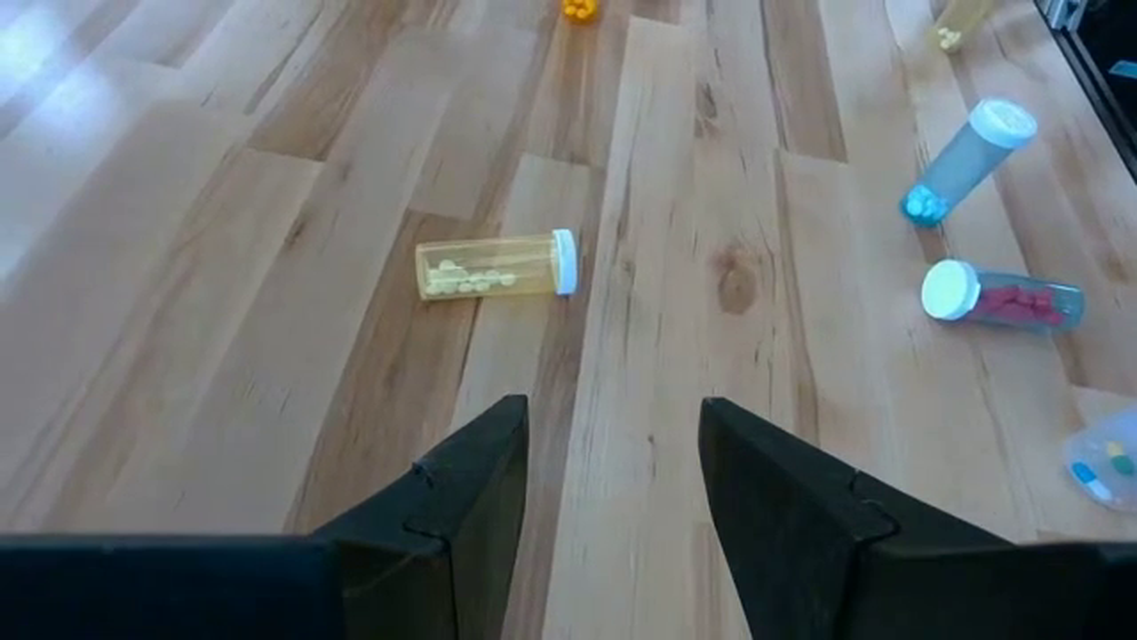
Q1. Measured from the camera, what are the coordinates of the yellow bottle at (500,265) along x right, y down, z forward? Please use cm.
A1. (-3.1, -2.6, 24.9)

